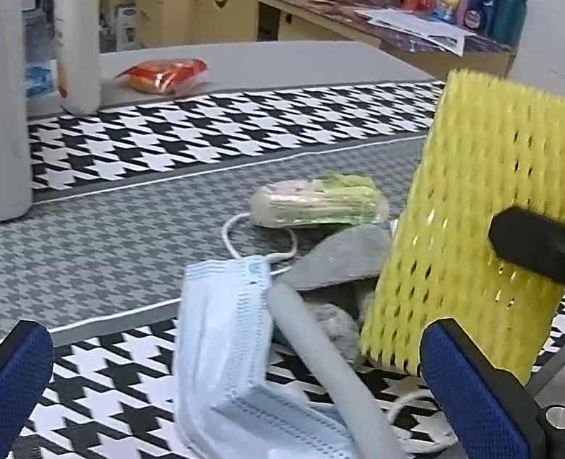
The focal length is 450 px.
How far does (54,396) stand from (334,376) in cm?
11.2

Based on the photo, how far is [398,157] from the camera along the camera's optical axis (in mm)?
361

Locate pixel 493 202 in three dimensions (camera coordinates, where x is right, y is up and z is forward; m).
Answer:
(0.077, 0.009, 0.149)

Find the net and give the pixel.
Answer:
(480, 222)

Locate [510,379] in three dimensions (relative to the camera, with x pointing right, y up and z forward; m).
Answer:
(0.051, -0.034, 0.085)

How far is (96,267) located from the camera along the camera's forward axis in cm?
21.5

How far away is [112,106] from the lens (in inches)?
14.29

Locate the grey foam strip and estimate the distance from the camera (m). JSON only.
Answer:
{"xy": [356, 409], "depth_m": 0.153}

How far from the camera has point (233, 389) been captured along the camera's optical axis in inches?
5.61

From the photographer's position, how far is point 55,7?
294 mm

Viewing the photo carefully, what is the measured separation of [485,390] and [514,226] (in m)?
0.075

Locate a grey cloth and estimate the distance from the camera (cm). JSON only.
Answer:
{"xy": [341, 262], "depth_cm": 20.7}

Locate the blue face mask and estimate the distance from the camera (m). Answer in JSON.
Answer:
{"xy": [233, 370], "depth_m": 0.152}

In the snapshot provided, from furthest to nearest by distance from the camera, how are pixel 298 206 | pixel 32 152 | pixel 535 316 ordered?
pixel 32 152 > pixel 298 206 > pixel 535 316

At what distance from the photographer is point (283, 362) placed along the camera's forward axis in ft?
0.621

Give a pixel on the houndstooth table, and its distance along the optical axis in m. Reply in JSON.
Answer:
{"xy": [102, 139], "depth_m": 0.318}

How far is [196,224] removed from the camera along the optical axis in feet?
0.841

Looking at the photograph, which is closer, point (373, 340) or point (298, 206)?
point (373, 340)

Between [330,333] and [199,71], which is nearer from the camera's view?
[330,333]

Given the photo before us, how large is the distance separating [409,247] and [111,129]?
0.858 feet

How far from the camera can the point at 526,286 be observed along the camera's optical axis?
0.473 ft

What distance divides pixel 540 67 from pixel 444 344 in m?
1.190

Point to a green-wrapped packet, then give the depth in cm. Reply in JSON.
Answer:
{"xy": [319, 200], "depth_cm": 24.1}
